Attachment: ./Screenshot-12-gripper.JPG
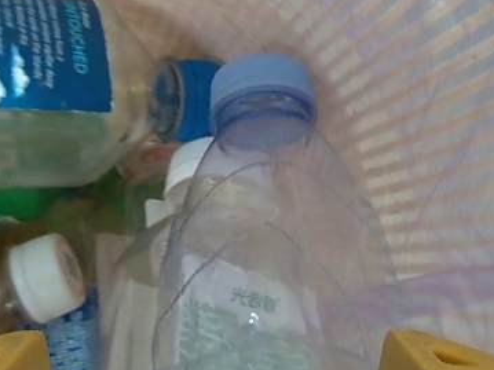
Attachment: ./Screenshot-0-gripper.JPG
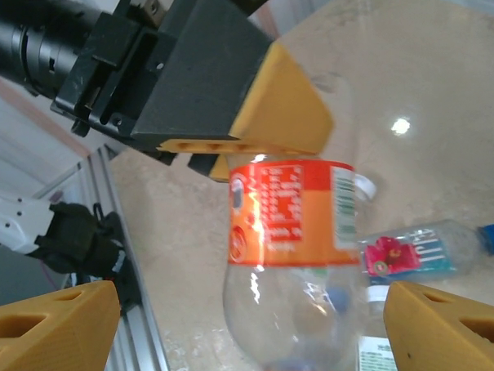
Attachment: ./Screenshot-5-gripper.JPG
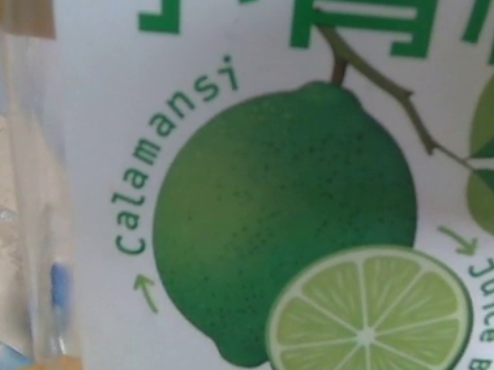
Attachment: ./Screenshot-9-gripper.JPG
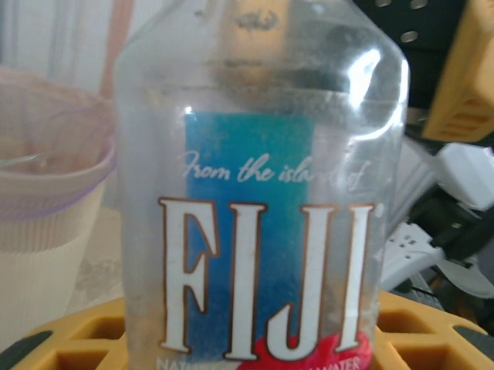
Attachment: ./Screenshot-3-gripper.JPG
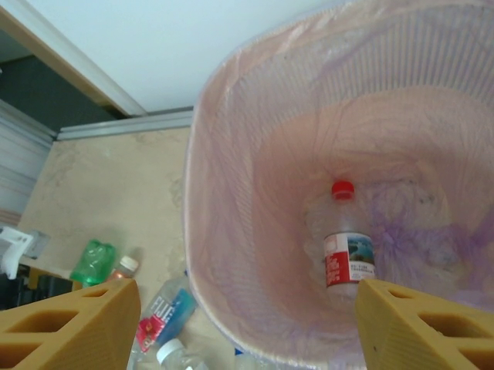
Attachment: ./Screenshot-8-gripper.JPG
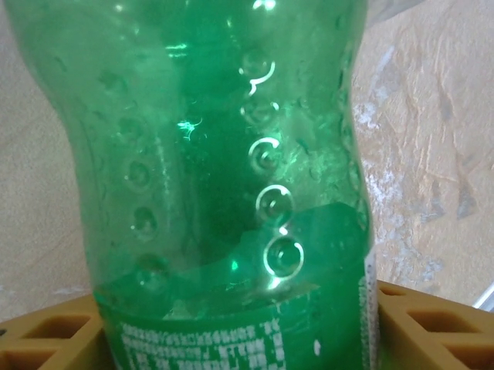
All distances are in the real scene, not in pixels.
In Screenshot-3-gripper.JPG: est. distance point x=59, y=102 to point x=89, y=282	2.478 meters
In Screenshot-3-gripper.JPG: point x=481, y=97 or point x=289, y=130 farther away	Point x=289, y=130
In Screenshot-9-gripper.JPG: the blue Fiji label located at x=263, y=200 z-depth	0.054 meters
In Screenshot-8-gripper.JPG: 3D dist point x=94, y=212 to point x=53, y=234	0.020 meters
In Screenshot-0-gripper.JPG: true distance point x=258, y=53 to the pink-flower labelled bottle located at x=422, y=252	0.295 meters
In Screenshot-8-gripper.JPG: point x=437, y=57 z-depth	0.108 meters
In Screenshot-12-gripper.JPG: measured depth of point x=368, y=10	0.132 meters
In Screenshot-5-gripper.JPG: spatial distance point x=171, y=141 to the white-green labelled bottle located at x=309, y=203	0.015 meters
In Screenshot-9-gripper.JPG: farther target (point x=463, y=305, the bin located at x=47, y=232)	Point x=463, y=305
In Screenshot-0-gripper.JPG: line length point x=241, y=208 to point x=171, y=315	0.386 meters
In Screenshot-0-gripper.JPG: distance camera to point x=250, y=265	0.130 meters
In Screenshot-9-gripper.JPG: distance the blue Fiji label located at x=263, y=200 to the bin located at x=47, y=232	0.328 meters
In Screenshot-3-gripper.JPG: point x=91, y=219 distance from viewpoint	0.676 meters
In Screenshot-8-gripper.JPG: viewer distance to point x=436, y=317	0.071 meters
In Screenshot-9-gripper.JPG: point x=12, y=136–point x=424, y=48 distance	0.533 meters
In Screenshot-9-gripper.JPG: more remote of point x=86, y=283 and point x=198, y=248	Point x=86, y=283
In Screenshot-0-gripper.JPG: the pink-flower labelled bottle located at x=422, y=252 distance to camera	0.319 meters
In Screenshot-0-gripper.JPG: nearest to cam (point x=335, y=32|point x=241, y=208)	Point x=241, y=208
